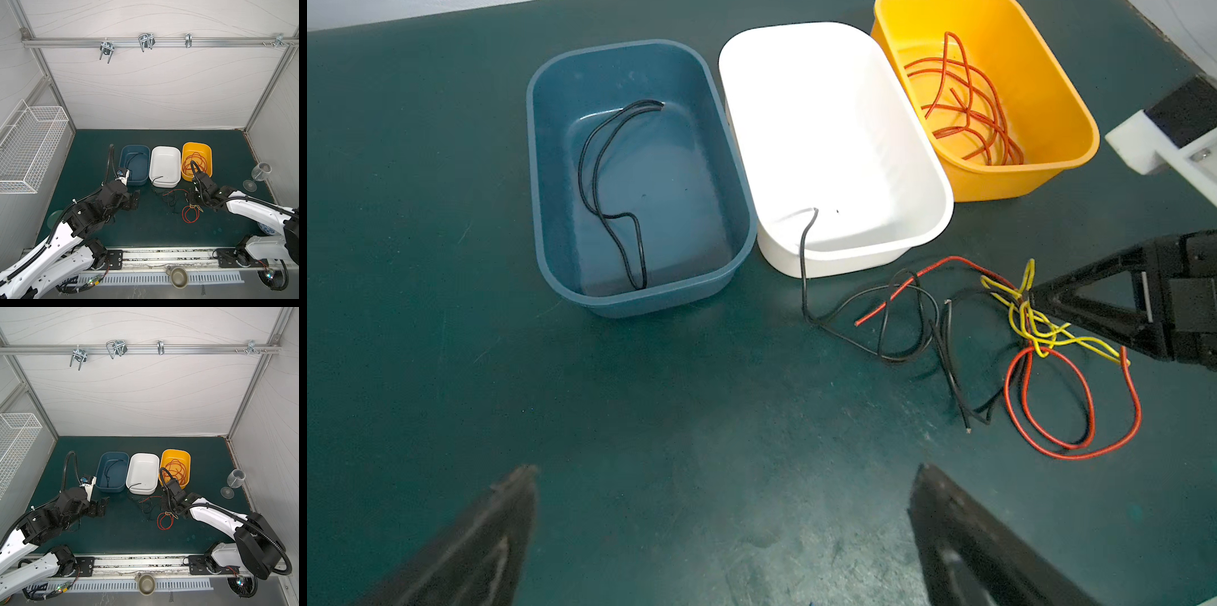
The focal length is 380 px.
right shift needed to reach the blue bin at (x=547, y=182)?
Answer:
no
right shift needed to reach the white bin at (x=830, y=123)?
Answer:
yes
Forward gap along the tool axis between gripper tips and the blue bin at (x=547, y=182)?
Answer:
25.4 cm ahead.
